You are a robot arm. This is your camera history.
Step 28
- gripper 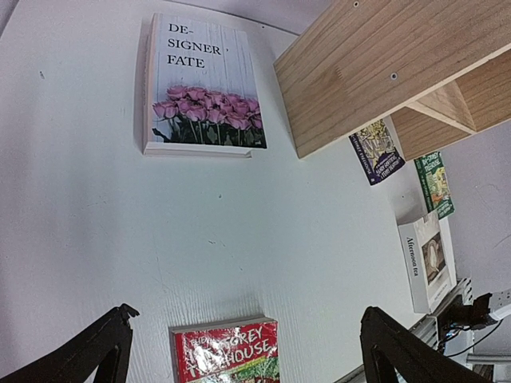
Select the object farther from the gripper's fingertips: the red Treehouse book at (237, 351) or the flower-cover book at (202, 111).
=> flower-cover book
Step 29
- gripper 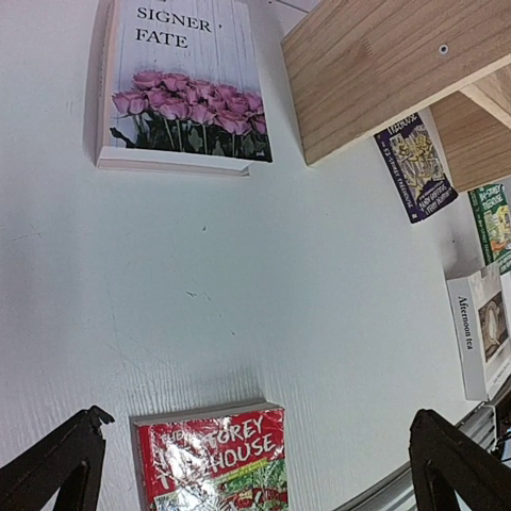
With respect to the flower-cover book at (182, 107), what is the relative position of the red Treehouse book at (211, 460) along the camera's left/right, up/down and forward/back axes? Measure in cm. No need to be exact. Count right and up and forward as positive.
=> [3, -30, -3]
